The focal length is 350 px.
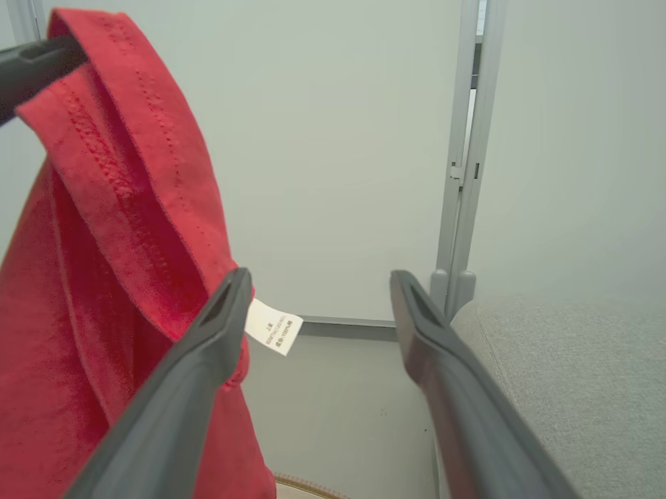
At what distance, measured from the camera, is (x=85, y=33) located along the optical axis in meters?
0.11

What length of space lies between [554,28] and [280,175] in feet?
2.11

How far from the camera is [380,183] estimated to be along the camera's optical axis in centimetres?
84.6

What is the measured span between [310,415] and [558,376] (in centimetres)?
52.9

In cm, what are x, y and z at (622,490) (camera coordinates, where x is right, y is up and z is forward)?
(21.6, -18.0, 26.3)

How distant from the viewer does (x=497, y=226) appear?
2.792 feet

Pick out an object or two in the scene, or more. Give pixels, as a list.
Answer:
- small white tag (274,327)
- hanging garment (93,279)

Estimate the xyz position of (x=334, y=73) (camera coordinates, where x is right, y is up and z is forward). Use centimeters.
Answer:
(0.2, 39.0, 77.1)

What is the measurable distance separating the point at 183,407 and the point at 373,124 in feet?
2.66

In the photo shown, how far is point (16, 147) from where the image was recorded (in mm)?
685

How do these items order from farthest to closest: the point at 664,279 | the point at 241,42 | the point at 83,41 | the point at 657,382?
1. the point at 664,279
2. the point at 241,42
3. the point at 657,382
4. the point at 83,41

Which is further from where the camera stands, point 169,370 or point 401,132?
point 401,132

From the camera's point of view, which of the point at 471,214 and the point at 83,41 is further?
the point at 471,214

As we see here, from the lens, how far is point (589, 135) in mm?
762

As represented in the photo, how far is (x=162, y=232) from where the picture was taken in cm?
11.8

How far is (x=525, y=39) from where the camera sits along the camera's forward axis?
28.17 inches

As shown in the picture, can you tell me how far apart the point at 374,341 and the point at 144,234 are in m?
0.94

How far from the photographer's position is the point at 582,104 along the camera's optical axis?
0.74 meters
